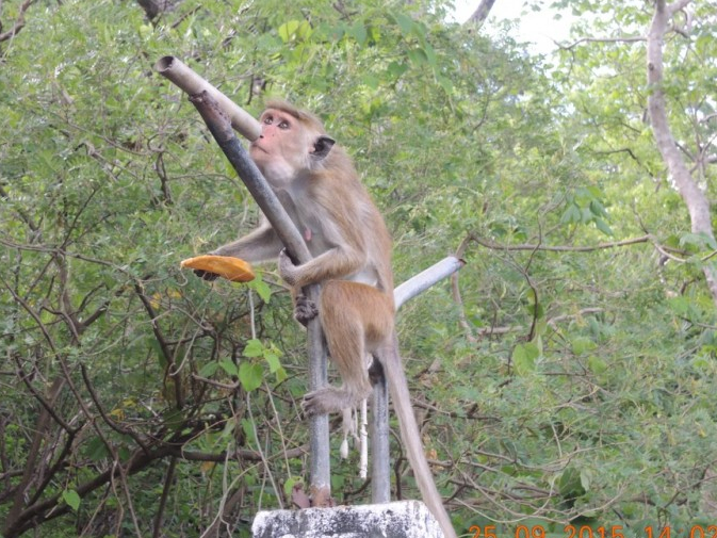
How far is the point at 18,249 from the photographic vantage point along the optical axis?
15.1 feet

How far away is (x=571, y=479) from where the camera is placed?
5051mm

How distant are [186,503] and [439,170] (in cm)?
255

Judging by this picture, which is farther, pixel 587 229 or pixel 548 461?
pixel 587 229

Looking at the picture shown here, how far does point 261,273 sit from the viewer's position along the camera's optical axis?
13.6 feet

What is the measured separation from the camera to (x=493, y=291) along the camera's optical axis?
6.38 m

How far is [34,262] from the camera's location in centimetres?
489

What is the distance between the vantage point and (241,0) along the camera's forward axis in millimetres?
5681

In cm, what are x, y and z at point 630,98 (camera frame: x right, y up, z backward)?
(485, 305, -1861)

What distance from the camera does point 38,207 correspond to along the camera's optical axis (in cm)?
470

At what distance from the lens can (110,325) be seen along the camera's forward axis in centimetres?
499

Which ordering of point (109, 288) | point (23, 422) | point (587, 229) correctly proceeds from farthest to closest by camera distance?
point (587, 229)
point (23, 422)
point (109, 288)

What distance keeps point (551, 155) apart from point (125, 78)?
2.65 metres

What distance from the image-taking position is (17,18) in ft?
23.8

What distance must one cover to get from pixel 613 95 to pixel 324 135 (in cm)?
1549

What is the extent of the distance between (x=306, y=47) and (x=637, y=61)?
46.1ft

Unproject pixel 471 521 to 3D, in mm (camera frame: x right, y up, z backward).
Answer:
(560, -1252, -5110)

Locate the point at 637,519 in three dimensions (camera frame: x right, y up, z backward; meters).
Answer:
(1.52, -1.36, -5.64)

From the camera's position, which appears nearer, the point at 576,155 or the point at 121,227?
the point at 121,227

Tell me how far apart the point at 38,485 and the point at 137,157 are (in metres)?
2.02

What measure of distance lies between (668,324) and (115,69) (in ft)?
10.8

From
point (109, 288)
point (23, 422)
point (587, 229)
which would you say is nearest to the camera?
point (109, 288)
